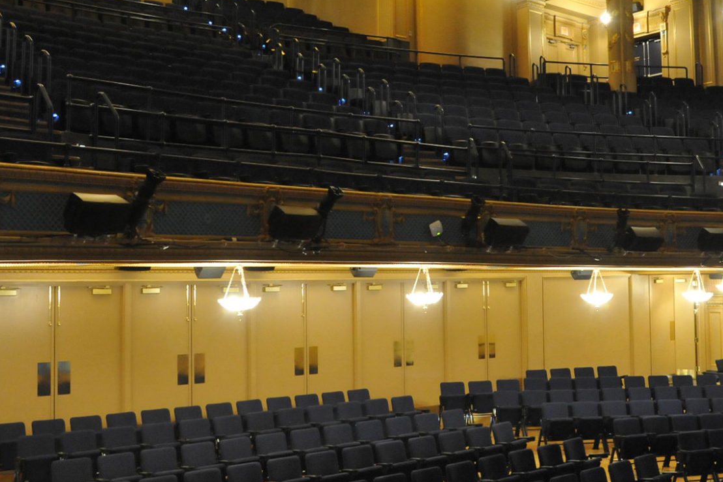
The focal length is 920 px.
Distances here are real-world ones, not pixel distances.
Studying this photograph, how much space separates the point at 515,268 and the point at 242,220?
6.12m

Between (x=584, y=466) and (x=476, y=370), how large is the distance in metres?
7.02

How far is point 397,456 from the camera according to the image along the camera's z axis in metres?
8.93

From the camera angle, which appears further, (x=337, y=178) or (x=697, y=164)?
(x=697, y=164)

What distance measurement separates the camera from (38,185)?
7.60 meters

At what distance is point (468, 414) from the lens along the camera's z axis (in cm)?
1316

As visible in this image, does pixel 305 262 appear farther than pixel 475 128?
No

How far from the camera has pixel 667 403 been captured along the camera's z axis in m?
12.0

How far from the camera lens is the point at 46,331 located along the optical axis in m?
11.5

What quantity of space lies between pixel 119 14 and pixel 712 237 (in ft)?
31.8

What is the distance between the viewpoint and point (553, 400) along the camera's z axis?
12519 mm

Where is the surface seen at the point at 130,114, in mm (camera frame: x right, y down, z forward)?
(-2412, -1333, 9799)

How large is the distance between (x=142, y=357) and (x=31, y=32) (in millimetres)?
4431

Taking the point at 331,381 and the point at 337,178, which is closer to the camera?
the point at 337,178

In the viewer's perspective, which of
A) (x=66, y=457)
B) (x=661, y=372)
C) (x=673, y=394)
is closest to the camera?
(x=66, y=457)

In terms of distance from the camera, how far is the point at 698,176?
14.4 m

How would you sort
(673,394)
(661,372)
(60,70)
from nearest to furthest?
(60,70), (673,394), (661,372)

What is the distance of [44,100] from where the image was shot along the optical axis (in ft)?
28.3

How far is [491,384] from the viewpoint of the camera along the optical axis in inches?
545

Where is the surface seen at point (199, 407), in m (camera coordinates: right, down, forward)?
(-1.83, 1.89, 10.79)

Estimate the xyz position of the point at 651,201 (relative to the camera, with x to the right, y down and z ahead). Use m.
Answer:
(4.15, -0.56, 13.00)

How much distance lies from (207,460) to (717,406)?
699cm

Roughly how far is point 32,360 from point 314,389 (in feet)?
13.5
